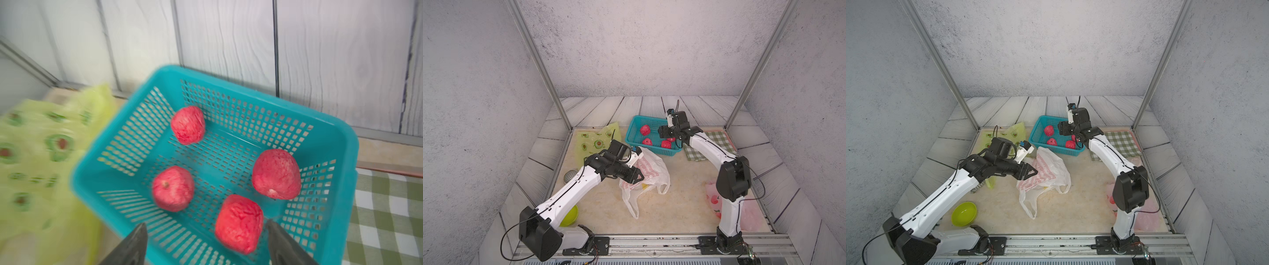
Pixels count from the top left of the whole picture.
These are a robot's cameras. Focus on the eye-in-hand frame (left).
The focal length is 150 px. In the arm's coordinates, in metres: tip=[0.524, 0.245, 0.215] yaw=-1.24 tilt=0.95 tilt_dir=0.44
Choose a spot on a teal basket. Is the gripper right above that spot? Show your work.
Teal basket: pixel (338, 146)
Going straight down, the gripper lands at: (223, 223)
Error right in the picture ≈ 0.165 m
Error up in the picture ≈ 0.089 m
Picture right, in the arm's axes = (cos(yaw), sin(yaw)) = (cos(-1.24), sin(-1.24)) = (0.325, -0.946)
Picture up, in the arm's axes = (-sin(yaw), cos(yaw)) = (0.946, 0.325)
Move = error right * picture right + error up * picture up = 0.165 * (0.325, -0.946) + 0.089 * (0.946, 0.325) = (0.138, -0.127) m
New position = tip + move = (0.524, 0.245) + (0.138, -0.127) = (0.662, 0.118) m
Distance to move = sqrt(0.138^2 + (-0.127)^2) = 0.188 m
Lined up (within 0.02 m)? 0.188 >= 0.02, so no
